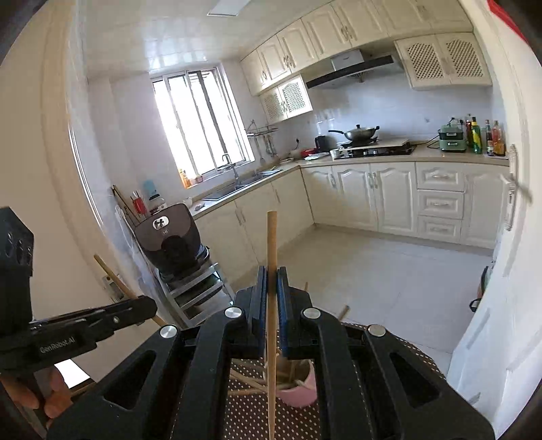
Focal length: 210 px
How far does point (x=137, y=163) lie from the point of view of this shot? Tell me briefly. The range from the camera to point (x=137, y=163) is 163.8 cm.
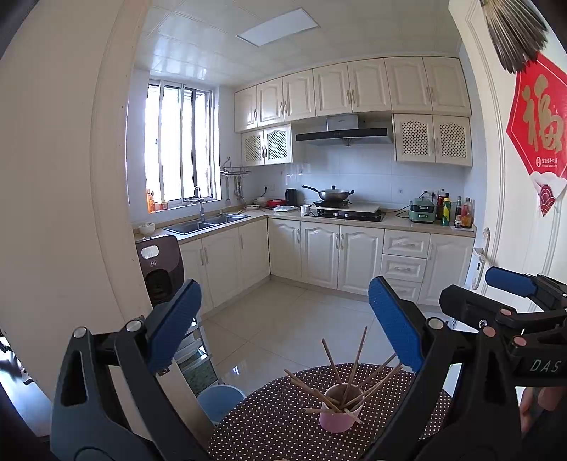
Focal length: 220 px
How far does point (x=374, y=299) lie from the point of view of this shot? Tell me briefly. The range from the camera to point (x=374, y=299) is 11.0 cm.
